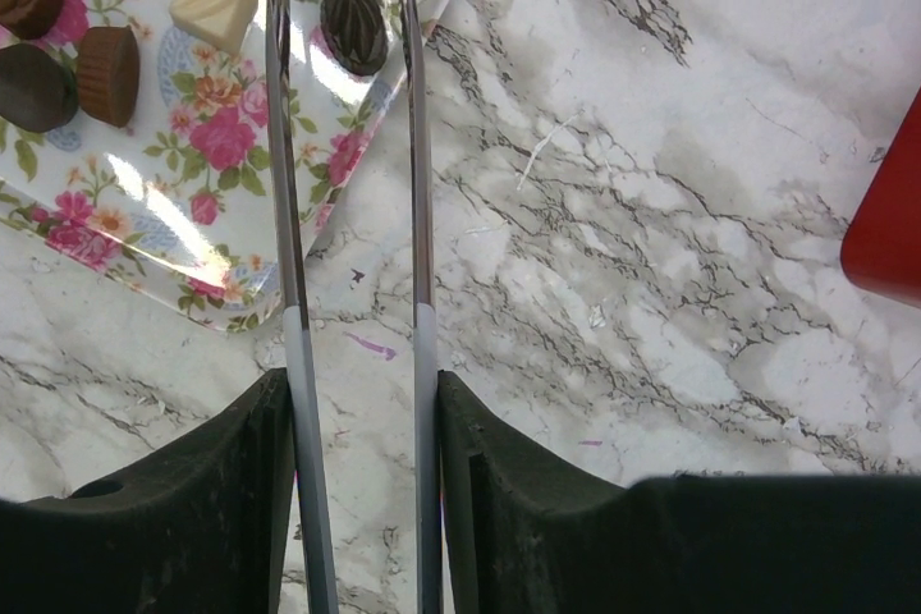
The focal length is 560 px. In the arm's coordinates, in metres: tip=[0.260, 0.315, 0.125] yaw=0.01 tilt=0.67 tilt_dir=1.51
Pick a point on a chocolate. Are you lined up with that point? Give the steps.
Chocolate: pixel (22, 83)
Spot straight below the gripper: (361, 303)
Gap right in the picture ≈ -0.124 m
Gap up in the picture ≈ 0.091 m
Picture right, in the arm's axes = (cos(yaw), sin(yaw)) = (cos(0.01), sin(0.01)) = (1.000, 0.010)
Picture up, in the arm's axes = (-sin(yaw), cos(yaw)) = (-0.010, 1.000)
Move = gap right × picture right + gap up × picture up = -0.124 × (1.000, 0.010) + 0.091 × (-0.010, 1.000) = (-0.125, 0.090) m
Target = tip + move = (0.260, 0.315) + (-0.125, 0.090) = (0.135, 0.405) m
Length of the move = √((-0.125)² + 0.090²) = 0.154 m
Lined up (within 0.02 m)? 0.154 ≥ 0.02, so no
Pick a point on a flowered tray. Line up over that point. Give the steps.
Flowered tray: pixel (143, 197)
Spot straight below the gripper: (361, 303)
Gap right in the picture ≈ -0.093 m
Gap up in the picture ≈ 0.050 m
Picture right, in the arm's axes = (cos(yaw), sin(yaw)) = (cos(0.01), sin(0.01)) = (1.000, 0.010)
Picture up, in the arm's axes = (-sin(yaw), cos(yaw)) = (-0.010, 1.000)
Move = gap right × picture right + gap up × picture up = -0.093 × (1.000, 0.010) + 0.050 × (-0.010, 1.000) = (-0.093, 0.049) m
Target = tip + move = (0.260, 0.315) + (-0.093, 0.049) = (0.167, 0.364) m
Length of the move = √((-0.093)² + 0.049²) = 0.105 m
Lined up already (within 0.02 m)? 0.105 ≥ 0.02, so no
